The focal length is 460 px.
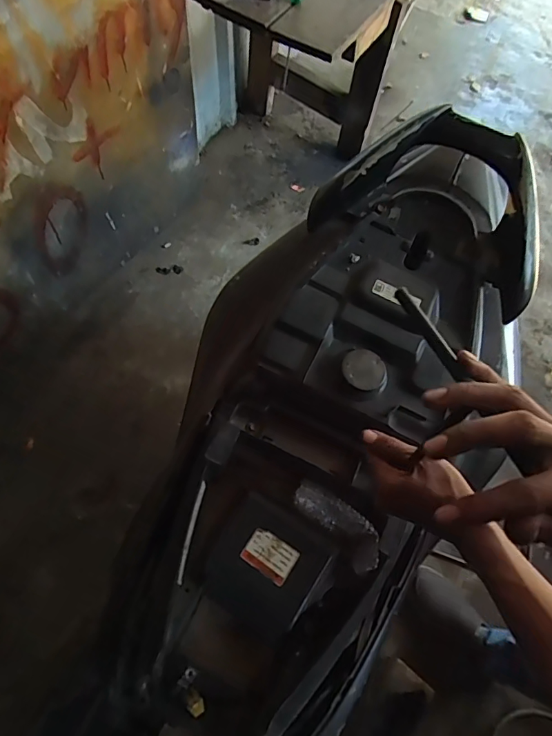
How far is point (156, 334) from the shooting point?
140.3 centimetres

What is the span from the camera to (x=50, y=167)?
1019mm

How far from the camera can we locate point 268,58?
1587mm

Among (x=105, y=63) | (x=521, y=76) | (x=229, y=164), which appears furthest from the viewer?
(x=521, y=76)

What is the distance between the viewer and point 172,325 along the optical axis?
4.499 ft

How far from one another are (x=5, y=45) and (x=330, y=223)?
25.72 inches

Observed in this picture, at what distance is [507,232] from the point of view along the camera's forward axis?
2.007 ft

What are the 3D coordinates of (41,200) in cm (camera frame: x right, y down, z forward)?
(-53.0, -37.9, 104.8)

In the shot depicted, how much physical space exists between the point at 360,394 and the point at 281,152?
1.428 meters

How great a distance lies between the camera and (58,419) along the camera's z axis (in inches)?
47.69

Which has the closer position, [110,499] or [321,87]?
[110,499]

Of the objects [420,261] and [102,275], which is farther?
[102,275]

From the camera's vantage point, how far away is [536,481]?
0.271 m

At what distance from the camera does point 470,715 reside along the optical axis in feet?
3.251

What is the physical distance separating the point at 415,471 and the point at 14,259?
1.023 m

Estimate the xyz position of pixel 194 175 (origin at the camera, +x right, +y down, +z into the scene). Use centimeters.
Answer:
(-25.8, -61.1, 146.4)

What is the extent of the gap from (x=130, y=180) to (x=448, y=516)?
126.9 centimetres

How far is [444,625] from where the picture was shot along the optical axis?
104.1 cm

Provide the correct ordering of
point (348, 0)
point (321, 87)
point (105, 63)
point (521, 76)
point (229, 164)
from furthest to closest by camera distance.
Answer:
1. point (521, 76)
2. point (229, 164)
3. point (321, 87)
4. point (348, 0)
5. point (105, 63)

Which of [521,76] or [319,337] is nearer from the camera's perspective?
[319,337]

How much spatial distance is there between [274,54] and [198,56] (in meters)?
0.286

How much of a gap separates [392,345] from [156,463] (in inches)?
30.90

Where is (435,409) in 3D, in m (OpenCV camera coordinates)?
(0.196, 0.050, 0.569)
